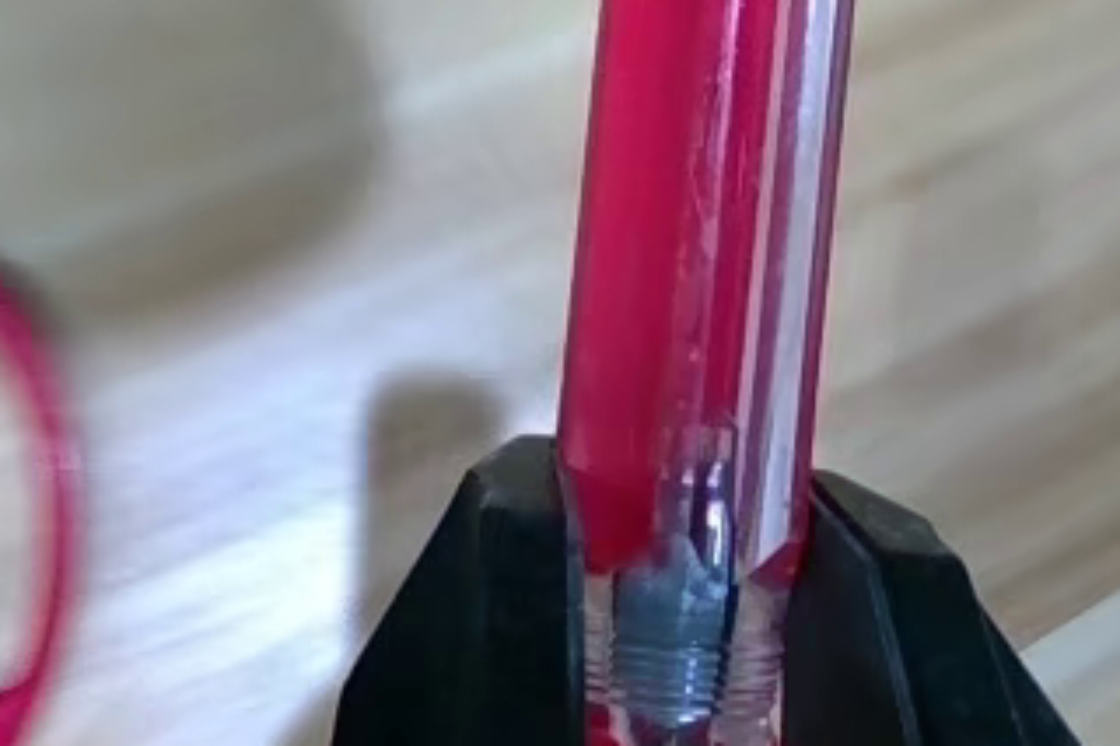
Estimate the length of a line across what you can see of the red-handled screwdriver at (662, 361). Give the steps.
True size ≈ 2.3 cm
Edges: (568, 353), (812, 374)
Size in the image = √((812 − 568)² + (374 − 353)²) = 245 px
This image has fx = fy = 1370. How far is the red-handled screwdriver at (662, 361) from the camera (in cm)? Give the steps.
Distance from the camera = focal length × true size ÷ size in the image = 1370 × 2.3 ÷ 245 = 12.9 cm
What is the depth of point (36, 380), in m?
0.224
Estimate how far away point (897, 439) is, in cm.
24.6
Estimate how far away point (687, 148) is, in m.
0.124
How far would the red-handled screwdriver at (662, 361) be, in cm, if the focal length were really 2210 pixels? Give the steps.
Distance from the camera = focal length × true size ÷ size in the image = 2210 × 2.3 ÷ 245 = 20.7 cm
